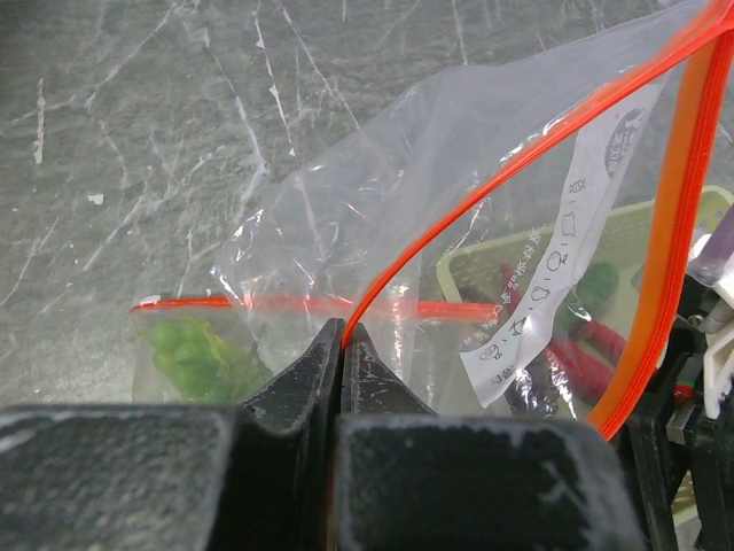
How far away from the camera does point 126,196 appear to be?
15.57 inches

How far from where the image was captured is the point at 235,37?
0.500 meters

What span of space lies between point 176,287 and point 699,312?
0.348 meters

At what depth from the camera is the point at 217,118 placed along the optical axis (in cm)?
44.7

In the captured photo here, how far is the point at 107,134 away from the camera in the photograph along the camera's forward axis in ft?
1.378

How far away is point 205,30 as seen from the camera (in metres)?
0.497

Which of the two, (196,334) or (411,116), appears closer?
(196,334)

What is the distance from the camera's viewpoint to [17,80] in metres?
0.430

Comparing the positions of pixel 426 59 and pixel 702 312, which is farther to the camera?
pixel 426 59

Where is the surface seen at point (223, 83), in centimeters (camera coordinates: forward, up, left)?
(46.8, 20.5, 15.0)

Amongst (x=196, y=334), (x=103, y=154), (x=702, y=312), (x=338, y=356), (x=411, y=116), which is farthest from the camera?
(x=411, y=116)

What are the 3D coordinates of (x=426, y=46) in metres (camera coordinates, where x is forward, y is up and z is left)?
(0.541, 0.282, -0.073)

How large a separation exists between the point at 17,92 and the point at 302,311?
0.357 meters

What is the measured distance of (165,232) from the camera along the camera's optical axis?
0.387m

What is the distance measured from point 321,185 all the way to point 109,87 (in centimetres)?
24.0

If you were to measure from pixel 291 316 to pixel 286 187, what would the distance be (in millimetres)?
139

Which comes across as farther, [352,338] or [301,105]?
[301,105]

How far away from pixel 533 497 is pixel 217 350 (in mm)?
326

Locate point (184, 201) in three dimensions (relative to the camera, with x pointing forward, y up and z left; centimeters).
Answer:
(40.3, 6.9, 16.4)

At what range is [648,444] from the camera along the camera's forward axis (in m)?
0.197

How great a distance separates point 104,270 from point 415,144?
0.303 m

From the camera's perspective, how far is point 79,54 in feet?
1.493

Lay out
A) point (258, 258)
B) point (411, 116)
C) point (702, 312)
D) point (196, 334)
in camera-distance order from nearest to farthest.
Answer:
point (702, 312) < point (196, 334) < point (258, 258) < point (411, 116)
